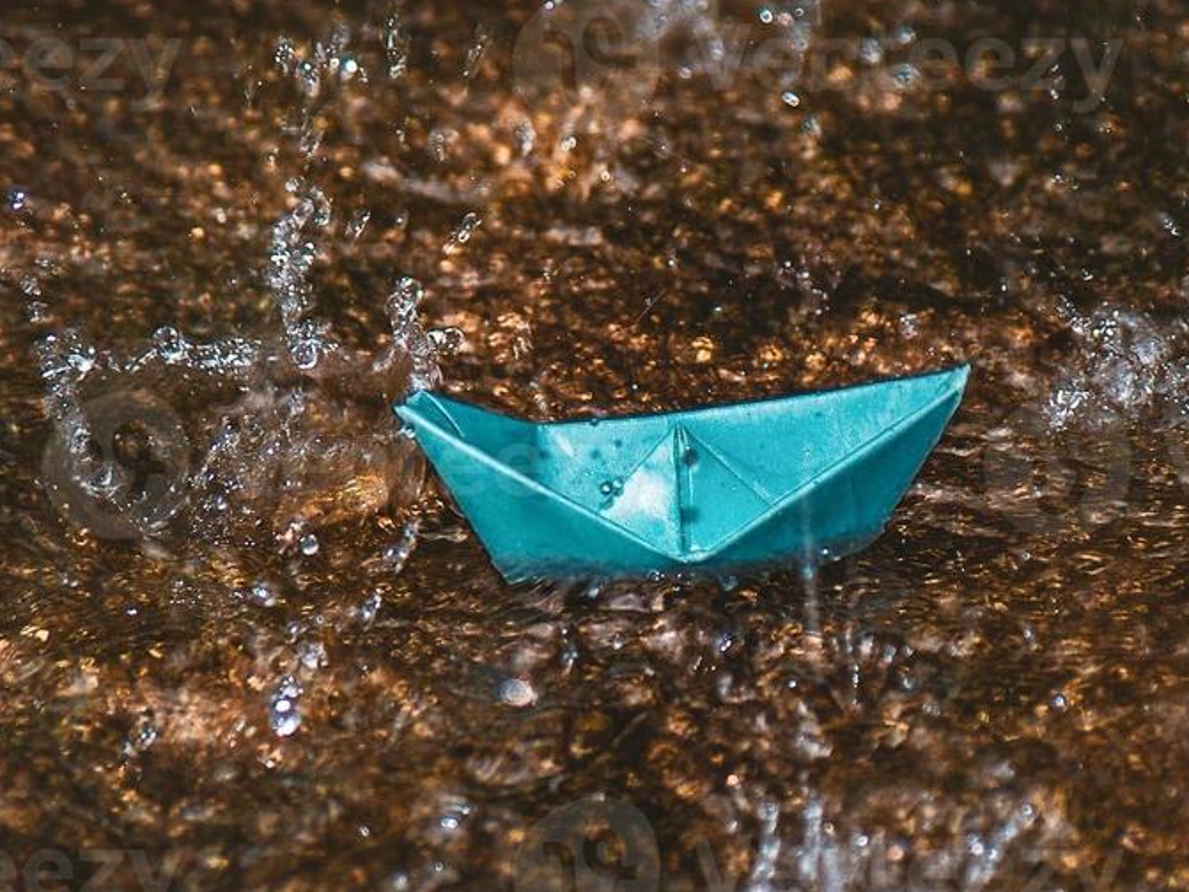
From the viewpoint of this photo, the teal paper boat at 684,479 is 64.8 centimeters away.
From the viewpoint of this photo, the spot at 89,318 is 72.7 centimeters away.
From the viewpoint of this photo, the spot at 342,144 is 73.8 centimeters away.
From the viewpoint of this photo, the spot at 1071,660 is 63.7 centimeters away.
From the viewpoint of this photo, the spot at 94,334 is 72.5 centimeters away.
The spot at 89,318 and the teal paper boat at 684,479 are 22.1 centimeters apart.
